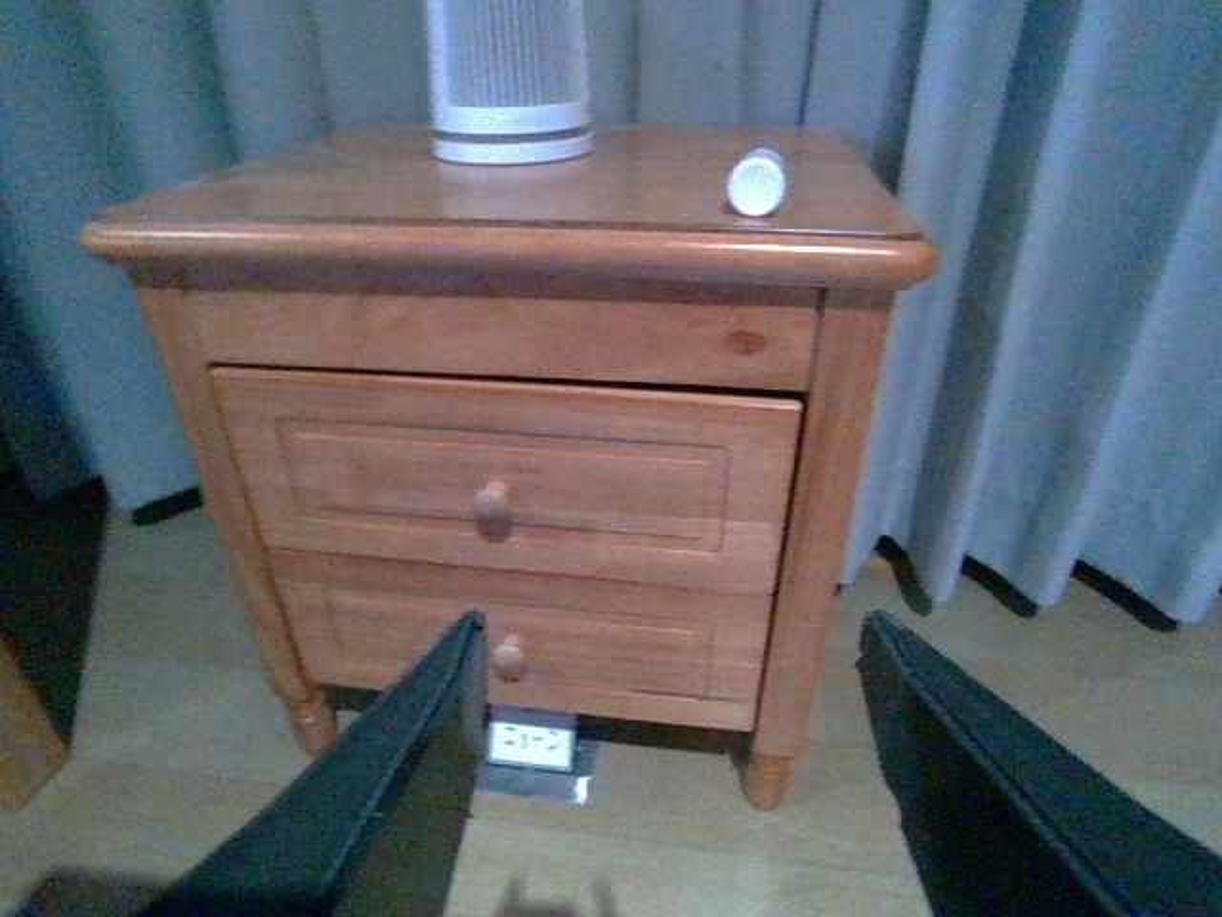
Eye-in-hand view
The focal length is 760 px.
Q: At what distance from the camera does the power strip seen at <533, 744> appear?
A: 690 millimeters.
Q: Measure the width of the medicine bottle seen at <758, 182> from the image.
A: 33 millimeters.
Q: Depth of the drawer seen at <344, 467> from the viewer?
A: 533 millimeters.
